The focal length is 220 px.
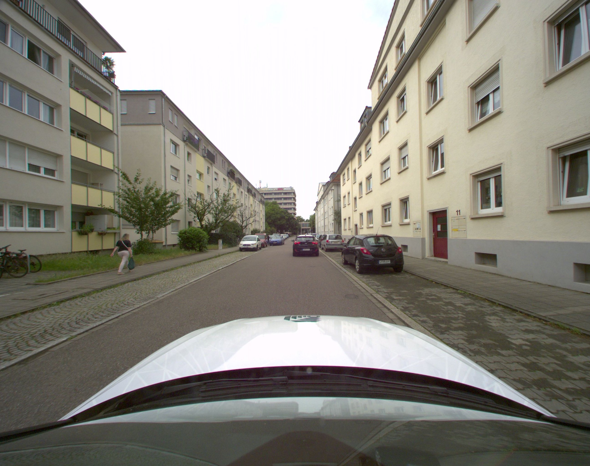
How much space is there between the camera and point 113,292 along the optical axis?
21.2ft

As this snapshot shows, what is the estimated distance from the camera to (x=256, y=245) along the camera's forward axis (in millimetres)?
20933

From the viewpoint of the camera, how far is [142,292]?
6.41 m

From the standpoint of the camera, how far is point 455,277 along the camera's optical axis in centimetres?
672

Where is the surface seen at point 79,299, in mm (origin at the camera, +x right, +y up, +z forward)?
(-5773, -1769, 5805)

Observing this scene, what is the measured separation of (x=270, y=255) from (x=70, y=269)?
1061cm

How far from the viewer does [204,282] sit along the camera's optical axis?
25.0 feet

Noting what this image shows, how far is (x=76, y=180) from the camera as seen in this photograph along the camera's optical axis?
14.8 metres

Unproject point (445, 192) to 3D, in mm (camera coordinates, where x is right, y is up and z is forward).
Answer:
(6189, 1639, 9341)

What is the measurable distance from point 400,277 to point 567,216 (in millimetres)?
4042

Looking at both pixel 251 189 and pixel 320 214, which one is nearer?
pixel 251 189

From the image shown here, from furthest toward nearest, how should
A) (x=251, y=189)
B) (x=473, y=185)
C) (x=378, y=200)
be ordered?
(x=251, y=189), (x=378, y=200), (x=473, y=185)

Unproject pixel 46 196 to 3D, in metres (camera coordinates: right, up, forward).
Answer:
(-13.10, 1.81, 11.44)

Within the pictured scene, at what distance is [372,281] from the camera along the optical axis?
22.9ft

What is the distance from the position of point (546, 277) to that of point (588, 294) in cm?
80

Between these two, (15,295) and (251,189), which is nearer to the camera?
(15,295)

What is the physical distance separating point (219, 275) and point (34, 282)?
5520 mm

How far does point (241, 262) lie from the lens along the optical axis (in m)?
12.8

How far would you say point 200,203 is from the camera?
96.4 feet

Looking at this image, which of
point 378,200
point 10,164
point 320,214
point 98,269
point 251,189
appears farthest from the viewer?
point 320,214

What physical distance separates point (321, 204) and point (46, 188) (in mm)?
50079

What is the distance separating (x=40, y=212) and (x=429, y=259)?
19.9m

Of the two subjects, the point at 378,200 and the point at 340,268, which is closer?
the point at 340,268
